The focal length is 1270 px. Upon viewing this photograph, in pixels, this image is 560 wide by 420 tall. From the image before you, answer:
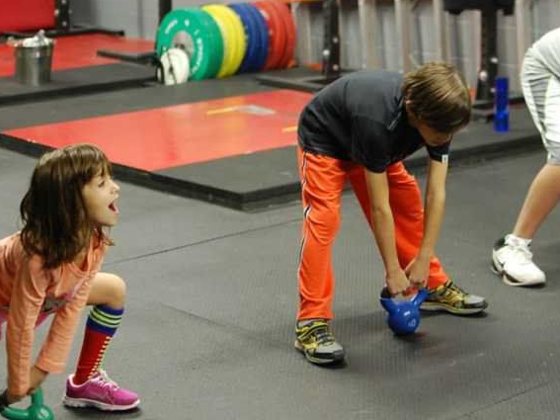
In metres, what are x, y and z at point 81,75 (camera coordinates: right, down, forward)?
(-1.22, -0.83, 7.90)

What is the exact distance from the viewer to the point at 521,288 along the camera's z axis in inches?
159

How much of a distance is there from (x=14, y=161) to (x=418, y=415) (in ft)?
11.1

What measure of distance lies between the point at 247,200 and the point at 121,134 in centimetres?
142

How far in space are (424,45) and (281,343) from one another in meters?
4.32

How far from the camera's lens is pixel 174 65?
7.72 metres

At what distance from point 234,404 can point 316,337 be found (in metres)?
0.39

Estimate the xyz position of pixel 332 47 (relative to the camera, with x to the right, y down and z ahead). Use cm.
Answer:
(31, -95, 740)

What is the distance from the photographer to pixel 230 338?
3.61 meters

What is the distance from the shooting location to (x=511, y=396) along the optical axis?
3.15 metres

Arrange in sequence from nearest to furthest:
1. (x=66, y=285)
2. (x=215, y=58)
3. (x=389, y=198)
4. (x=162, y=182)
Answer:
(x=66, y=285), (x=389, y=198), (x=162, y=182), (x=215, y=58)

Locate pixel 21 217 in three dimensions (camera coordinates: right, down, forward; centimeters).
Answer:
(-56, 2, 276)

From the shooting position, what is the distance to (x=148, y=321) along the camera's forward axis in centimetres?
377

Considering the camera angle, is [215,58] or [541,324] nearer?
[541,324]

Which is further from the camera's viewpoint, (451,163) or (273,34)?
(273,34)

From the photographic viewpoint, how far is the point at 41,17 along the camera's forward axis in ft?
32.0

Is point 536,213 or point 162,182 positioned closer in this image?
point 536,213

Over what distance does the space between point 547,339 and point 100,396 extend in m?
1.28

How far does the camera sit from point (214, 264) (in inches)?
171

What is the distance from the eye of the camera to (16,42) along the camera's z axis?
7.61 meters

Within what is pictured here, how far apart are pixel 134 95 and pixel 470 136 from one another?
2206 millimetres

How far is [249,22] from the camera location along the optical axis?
7973 millimetres

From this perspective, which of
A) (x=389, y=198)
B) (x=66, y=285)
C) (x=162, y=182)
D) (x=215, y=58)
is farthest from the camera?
(x=215, y=58)
